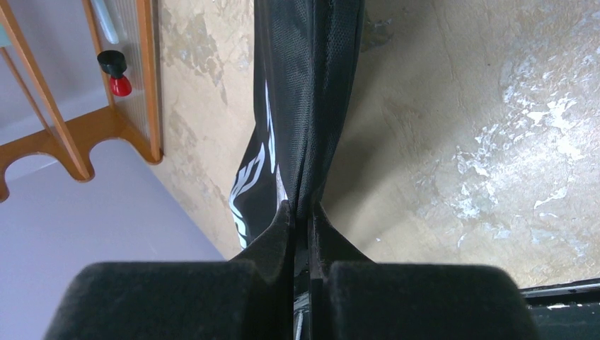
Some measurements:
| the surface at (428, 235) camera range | 31 centimetres |
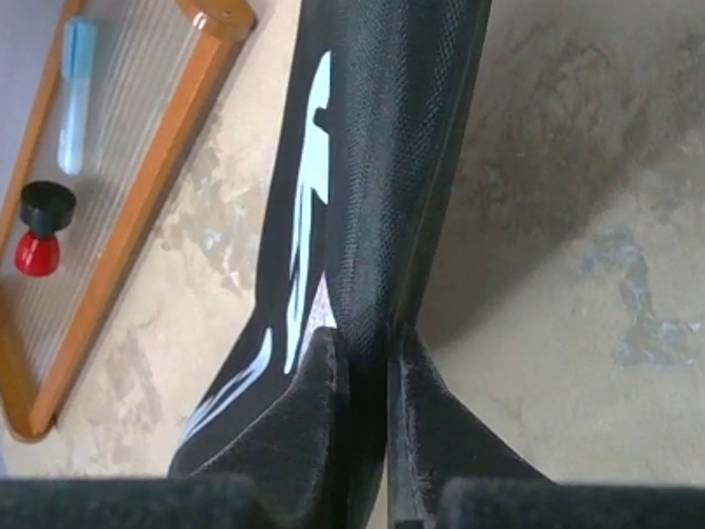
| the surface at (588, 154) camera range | 29 centimetres |
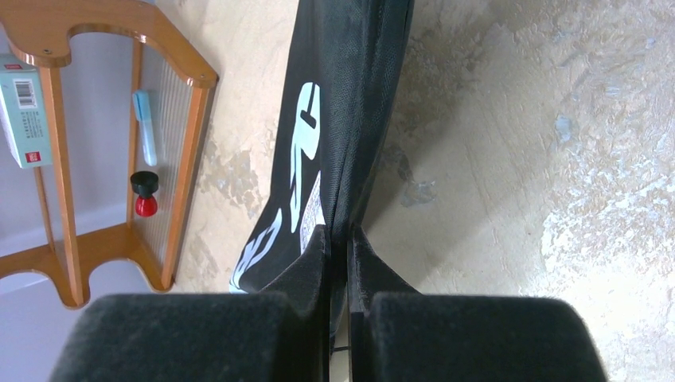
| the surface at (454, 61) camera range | 23 centimetres |
